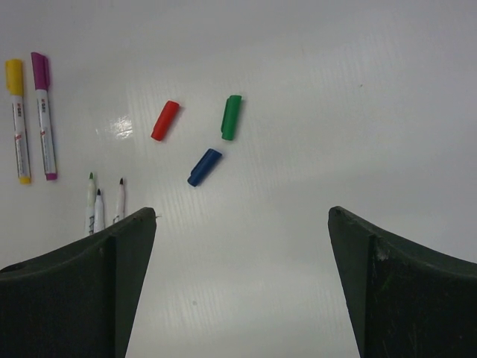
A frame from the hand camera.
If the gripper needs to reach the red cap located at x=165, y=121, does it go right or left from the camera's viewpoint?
left
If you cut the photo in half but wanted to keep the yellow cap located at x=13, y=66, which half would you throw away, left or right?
right
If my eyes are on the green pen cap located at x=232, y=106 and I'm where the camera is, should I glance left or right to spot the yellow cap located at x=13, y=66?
left
